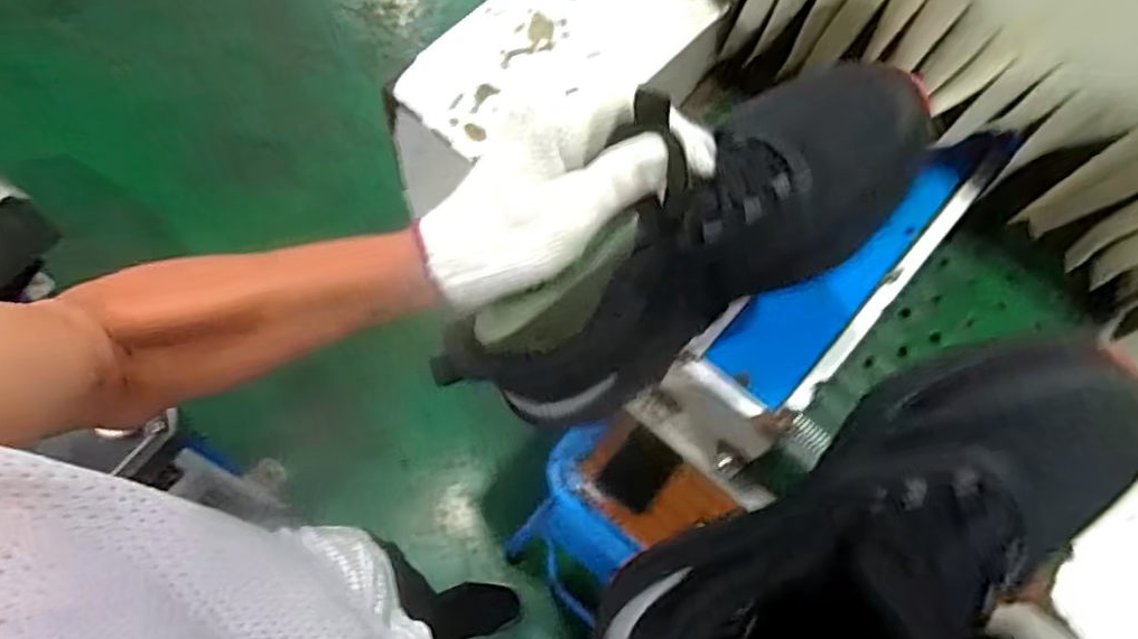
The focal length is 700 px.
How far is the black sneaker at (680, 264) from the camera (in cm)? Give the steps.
Edges: (508, 405), (922, 86)
Physical size parallel to the image plane ≈ 30.5 cm
Apparent size = √((922 - 508)² + (405 - 86)²) = 523 px
Distance = focal length · physical size / apparent size = 700 · 30.5 / 523 = 40.8 cm
